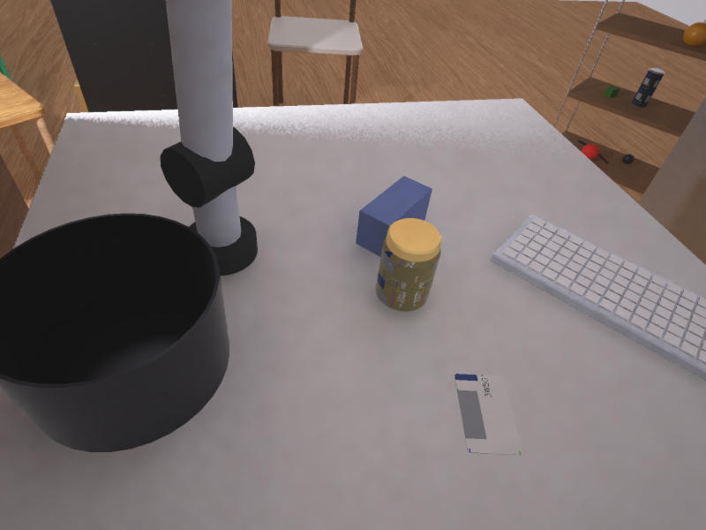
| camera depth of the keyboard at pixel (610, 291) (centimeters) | 58.3 |
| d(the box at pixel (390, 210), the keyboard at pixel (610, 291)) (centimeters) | 29.9 |
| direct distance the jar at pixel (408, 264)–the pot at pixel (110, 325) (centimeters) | 33.2 |
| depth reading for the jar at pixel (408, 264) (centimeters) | 49.4 |
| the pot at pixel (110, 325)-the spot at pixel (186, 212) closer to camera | pot at pixel (110, 325) |
